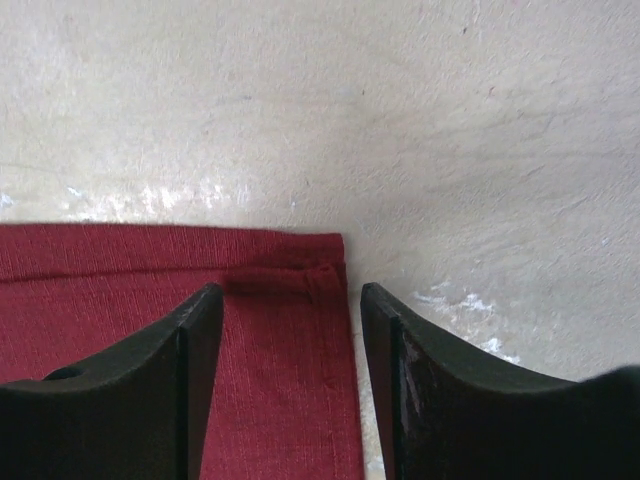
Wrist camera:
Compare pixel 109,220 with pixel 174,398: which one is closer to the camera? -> Checking pixel 109,220 against pixel 174,398, the one with less depth is pixel 174,398.
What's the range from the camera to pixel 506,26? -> From the viewpoint of this photo, pixel 506,26 is 131 mm away.
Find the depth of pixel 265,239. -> Pixel 265,239 sits 154 mm from the camera.
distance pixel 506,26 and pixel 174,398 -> Measured point to point, pixel 506,26 and pixel 174,398 are 135 mm apart.
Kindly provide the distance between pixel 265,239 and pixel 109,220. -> As the crow flies, pixel 265,239 to pixel 109,220 is 60 mm.
